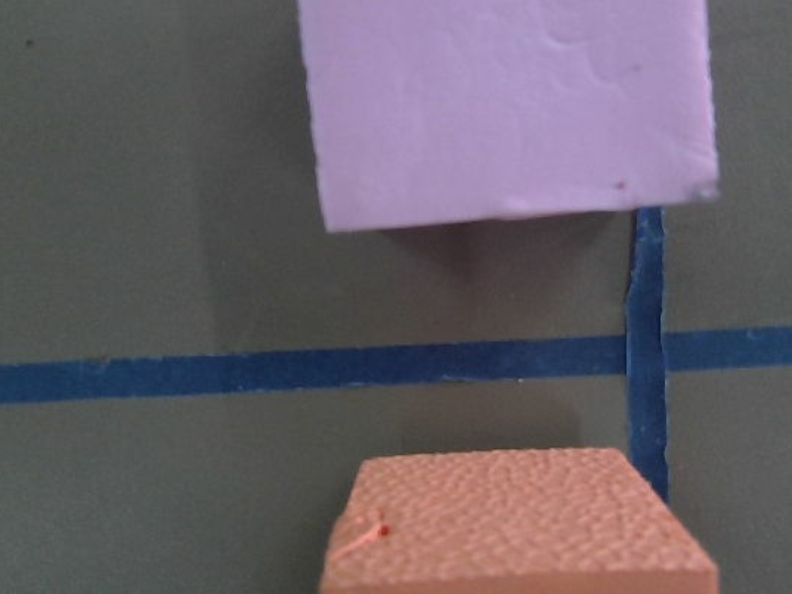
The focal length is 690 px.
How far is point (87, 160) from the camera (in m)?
0.165
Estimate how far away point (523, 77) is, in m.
0.106
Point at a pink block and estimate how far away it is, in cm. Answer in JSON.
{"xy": [506, 62], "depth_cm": 10.6}
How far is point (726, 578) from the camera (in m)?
0.175
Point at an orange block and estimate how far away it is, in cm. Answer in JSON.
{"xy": [516, 535], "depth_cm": 11.2}
